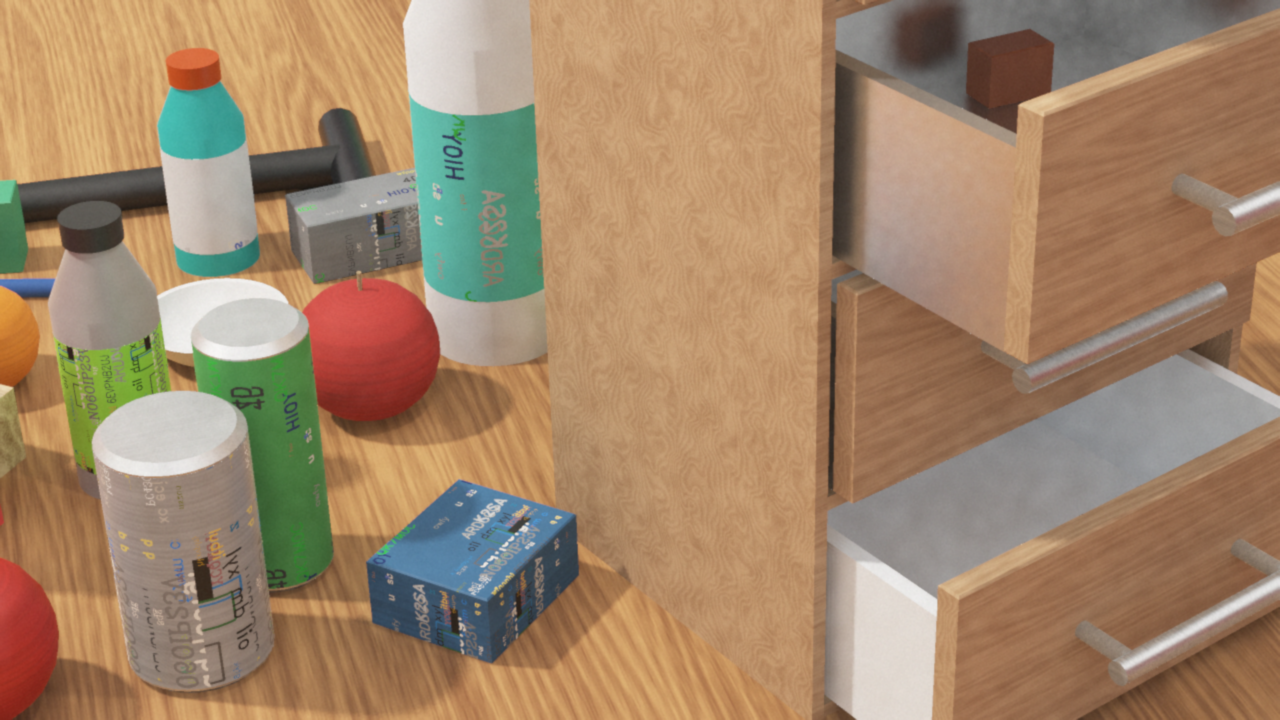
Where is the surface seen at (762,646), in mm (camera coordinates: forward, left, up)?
(1043, -54, -125)

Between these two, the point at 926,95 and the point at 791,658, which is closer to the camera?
the point at 926,95

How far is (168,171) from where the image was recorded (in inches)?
53.93

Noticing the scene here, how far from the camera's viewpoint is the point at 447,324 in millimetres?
1295

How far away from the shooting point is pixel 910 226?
2.890 ft

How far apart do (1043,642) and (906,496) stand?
19.6 cm

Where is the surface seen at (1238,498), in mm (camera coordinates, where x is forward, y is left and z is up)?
(1022, -257, -59)

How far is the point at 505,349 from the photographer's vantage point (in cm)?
129.4

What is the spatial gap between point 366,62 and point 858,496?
0.792m

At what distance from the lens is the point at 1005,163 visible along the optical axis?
32.52 inches

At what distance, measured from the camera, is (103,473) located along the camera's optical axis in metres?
1.010

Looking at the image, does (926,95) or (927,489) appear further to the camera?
(927,489)

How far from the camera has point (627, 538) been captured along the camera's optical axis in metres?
1.111

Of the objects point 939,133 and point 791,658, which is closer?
point 939,133

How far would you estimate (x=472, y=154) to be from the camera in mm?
1234

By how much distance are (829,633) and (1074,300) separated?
0.752ft

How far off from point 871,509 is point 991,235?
330mm
